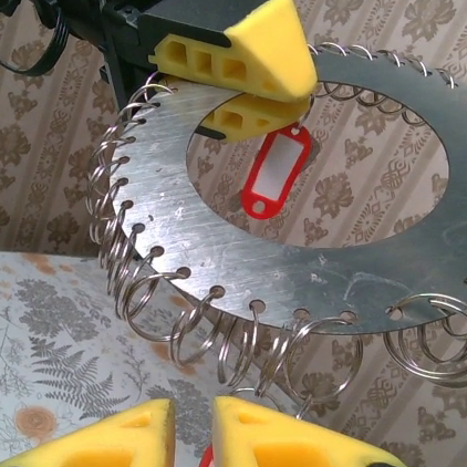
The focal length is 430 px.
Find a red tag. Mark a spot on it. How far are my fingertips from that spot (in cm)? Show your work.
Where the fingertips would meet: at (194, 417), depth ≈ 9.3 cm
Red tag: at (286, 151), depth ≈ 18.8 cm
Ahead = object depth - fingertip depth = 18.8 - 9.3 = 9.5 cm
Right of the fingertips ≈ 4.1 cm
Down from the fingertips ≈ -8.0 cm
Distance = √(ahead² + right² + down²) = √(9.5² + 4.1² + (-8.0)²) = 13.1 cm
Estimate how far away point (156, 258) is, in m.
0.125
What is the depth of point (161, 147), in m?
0.153
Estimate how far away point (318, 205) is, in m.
0.691
